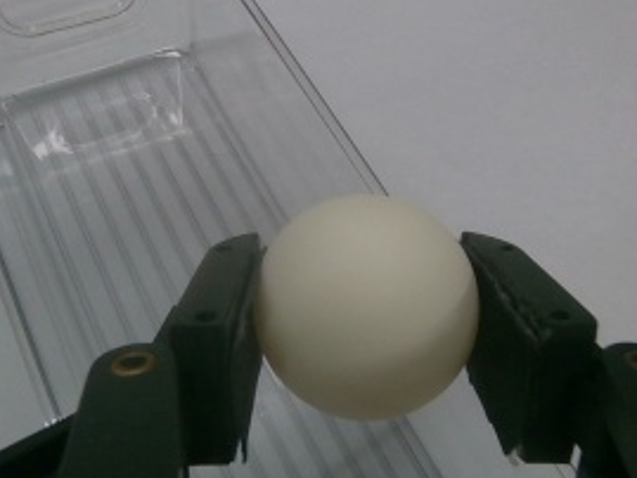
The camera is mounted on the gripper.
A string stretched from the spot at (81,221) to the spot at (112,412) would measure 16.5 cm.
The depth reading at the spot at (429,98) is 26.4 cm.
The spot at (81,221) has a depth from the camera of 20.7 cm.
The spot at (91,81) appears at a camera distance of 23.6 cm.
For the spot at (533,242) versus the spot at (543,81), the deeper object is the spot at (543,81).
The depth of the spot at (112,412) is 6.0 cm.
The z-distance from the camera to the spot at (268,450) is 18.1 cm.
